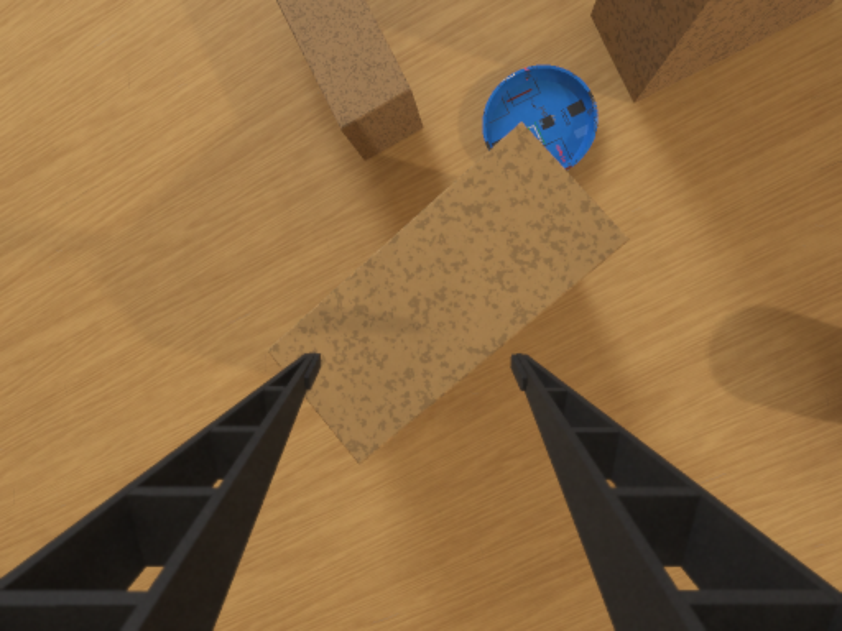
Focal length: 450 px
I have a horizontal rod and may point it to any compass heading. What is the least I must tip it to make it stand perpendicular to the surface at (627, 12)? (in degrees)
0 degrees
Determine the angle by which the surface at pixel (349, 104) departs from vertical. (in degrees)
90 degrees
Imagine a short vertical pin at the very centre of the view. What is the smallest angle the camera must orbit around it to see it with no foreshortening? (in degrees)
82 degrees
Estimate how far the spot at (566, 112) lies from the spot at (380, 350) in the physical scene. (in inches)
7.9 inches
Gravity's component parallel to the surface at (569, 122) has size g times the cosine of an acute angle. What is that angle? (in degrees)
90 degrees
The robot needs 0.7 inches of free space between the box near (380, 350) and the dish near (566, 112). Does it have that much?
No
